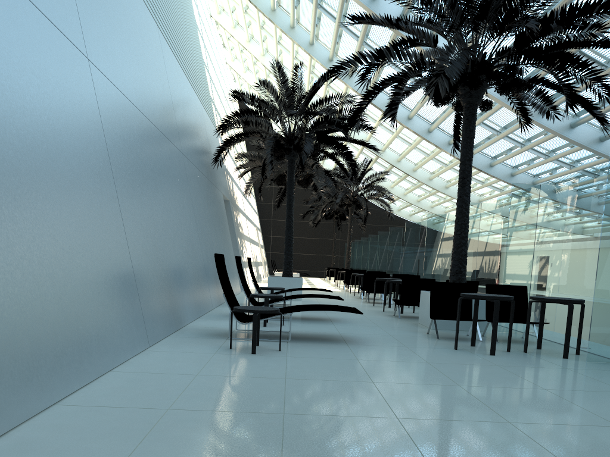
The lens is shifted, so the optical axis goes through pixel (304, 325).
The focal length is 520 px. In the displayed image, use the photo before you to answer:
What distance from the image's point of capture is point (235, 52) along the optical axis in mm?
31034

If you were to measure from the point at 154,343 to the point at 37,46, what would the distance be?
10.7ft

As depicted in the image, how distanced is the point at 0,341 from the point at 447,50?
7.45 meters

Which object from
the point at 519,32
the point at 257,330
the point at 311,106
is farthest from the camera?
the point at 311,106

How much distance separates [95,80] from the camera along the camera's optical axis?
5.85 m

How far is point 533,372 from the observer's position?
18.8ft

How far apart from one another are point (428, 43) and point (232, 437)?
28.6 feet

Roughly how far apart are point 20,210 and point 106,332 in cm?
149

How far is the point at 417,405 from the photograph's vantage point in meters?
4.13

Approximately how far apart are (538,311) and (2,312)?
826 centimetres

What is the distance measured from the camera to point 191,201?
10794 millimetres

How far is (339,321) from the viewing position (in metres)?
9.93

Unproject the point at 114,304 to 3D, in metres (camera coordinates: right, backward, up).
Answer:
(-1.91, -5.21, 0.21)

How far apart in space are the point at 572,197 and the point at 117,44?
7.02m

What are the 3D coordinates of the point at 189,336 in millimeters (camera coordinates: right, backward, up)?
(-1587, -7152, -158)

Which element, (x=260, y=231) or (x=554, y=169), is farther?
(x=260, y=231)

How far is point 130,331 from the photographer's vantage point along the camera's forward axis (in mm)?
5549

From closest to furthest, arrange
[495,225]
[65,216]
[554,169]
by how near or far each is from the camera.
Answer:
[65,216] < [495,225] < [554,169]

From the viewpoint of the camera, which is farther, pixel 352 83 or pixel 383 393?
pixel 352 83

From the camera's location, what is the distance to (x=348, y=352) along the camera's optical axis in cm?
647

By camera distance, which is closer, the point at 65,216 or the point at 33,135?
the point at 33,135

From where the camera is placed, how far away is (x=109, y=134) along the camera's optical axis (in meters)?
6.05

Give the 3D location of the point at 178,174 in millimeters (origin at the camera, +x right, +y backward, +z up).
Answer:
(-2407, -9874, 2874)
